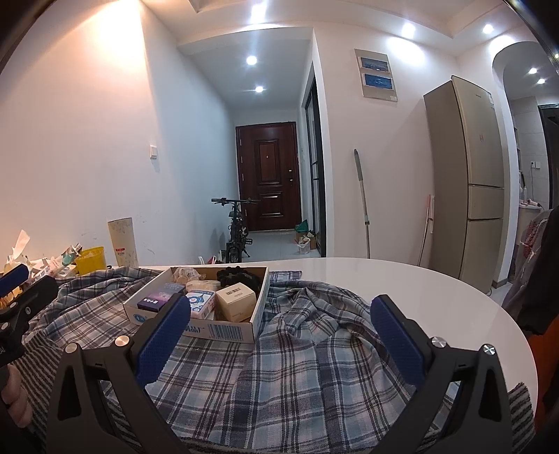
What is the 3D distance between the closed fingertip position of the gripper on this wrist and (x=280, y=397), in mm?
139

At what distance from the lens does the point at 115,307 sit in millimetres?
345

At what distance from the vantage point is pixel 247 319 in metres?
0.329

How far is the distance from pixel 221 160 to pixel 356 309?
3.178m

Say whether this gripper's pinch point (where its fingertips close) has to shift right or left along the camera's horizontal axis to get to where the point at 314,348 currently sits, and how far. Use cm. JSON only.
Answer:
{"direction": "right", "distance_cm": 4.4}

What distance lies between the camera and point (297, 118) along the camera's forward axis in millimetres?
3838

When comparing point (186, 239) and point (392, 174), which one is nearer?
point (392, 174)

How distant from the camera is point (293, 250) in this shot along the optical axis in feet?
10.227

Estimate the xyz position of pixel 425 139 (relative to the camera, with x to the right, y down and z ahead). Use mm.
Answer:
(1259, -802, 1399)

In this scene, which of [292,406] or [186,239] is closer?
[292,406]

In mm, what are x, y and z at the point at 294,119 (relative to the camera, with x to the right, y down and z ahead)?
(321, -2287, 3875)

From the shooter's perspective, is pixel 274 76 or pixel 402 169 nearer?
pixel 402 169

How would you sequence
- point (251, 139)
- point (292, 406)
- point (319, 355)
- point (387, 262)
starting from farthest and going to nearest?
point (251, 139) → point (387, 262) → point (319, 355) → point (292, 406)

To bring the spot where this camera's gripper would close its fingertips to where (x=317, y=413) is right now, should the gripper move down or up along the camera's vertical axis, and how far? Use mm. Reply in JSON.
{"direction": "down", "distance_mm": 137}

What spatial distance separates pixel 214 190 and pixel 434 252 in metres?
2.627

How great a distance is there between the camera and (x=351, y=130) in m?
1.425

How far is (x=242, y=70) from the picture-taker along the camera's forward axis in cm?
209.6

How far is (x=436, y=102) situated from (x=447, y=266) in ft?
4.442

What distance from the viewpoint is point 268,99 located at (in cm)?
321.3

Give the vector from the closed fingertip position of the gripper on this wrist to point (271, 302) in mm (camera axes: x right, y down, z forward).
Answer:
(-14, 90, 250)

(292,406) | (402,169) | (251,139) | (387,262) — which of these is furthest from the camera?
(251,139)

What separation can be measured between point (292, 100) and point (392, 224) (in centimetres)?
295.0

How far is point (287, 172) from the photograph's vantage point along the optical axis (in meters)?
4.162

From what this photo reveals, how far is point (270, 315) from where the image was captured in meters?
0.341

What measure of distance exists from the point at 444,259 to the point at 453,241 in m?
0.192

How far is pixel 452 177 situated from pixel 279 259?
7.230 feet

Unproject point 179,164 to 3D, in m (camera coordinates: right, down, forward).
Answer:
(-0.879, -0.608, 1.691)
